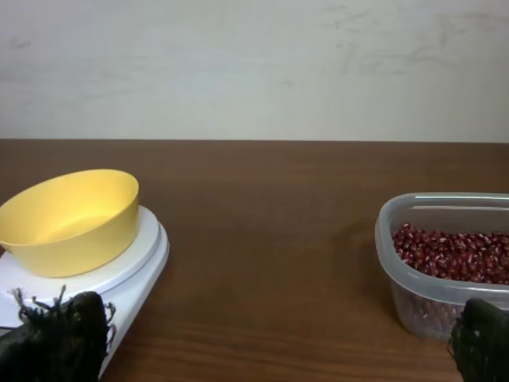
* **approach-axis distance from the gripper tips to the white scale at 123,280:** 17.6 cm
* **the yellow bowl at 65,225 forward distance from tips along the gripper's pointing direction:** 24.1 cm
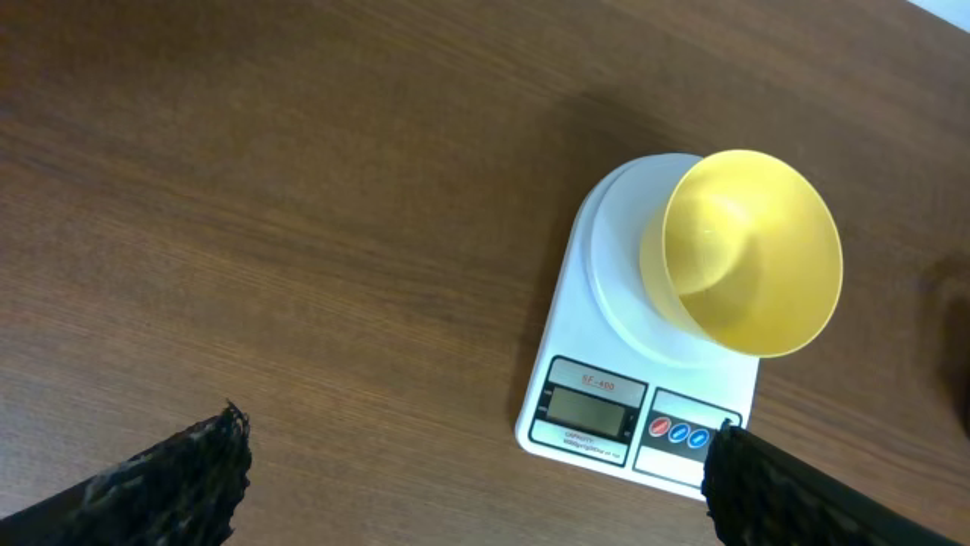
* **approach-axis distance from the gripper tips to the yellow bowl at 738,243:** 23.1 cm
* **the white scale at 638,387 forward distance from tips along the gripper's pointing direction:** 18.2 cm
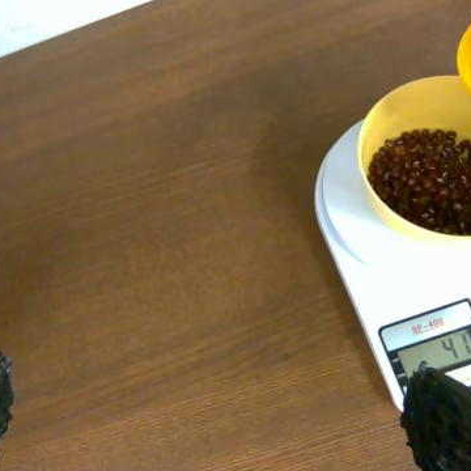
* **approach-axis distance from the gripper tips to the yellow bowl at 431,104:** 24.7 cm
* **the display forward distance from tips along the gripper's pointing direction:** 15.6 cm
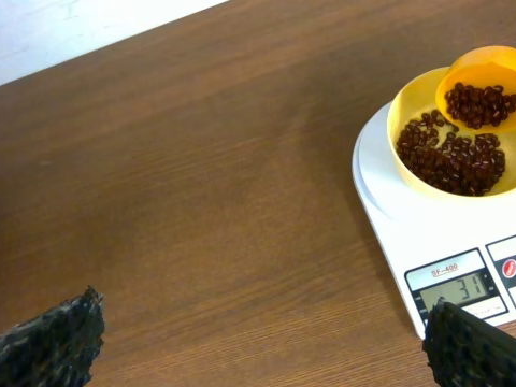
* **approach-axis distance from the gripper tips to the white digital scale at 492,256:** 17.1 cm
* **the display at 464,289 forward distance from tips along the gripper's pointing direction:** 15.6 cm
